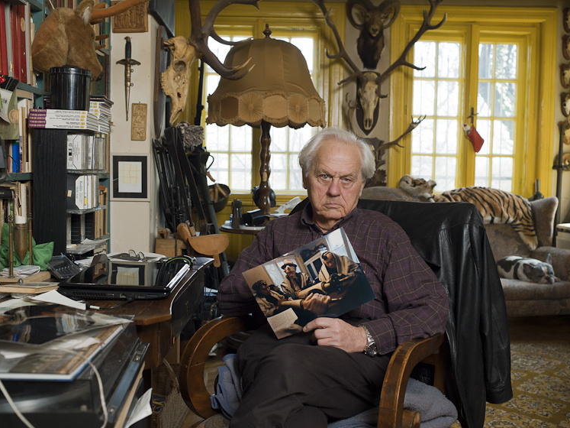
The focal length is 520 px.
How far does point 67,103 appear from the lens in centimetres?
214

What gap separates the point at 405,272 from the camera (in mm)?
1580

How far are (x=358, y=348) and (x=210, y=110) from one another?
206cm

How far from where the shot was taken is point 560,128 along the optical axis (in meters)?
5.15

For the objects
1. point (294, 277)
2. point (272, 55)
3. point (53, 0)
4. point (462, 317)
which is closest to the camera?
point (294, 277)

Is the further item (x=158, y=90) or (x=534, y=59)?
(x=534, y=59)

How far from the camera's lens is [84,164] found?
239cm

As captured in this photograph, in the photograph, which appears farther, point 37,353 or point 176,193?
point 176,193

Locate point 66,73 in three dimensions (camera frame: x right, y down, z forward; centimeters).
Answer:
(-89, -57, 213)

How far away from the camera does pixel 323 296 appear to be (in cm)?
137

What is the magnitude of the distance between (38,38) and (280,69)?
1344 mm

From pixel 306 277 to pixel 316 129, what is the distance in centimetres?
405

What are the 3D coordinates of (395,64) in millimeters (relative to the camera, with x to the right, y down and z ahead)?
(1054, -1421, 4926)

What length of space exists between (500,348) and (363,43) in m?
3.96

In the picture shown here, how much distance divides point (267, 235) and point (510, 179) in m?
4.28

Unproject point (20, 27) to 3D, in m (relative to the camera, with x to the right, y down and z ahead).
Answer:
(-1.05, -0.74, 2.08)

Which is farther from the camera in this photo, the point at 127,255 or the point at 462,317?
the point at 127,255

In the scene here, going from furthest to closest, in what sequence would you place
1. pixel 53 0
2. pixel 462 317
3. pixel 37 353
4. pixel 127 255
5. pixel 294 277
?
1. pixel 53 0
2. pixel 127 255
3. pixel 462 317
4. pixel 294 277
5. pixel 37 353

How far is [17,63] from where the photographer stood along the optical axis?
2.06 m

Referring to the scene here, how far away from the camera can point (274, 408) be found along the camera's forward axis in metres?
1.20

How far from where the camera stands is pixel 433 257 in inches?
67.5

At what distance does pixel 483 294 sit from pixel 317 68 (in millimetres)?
3877

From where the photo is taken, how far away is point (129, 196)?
3143mm
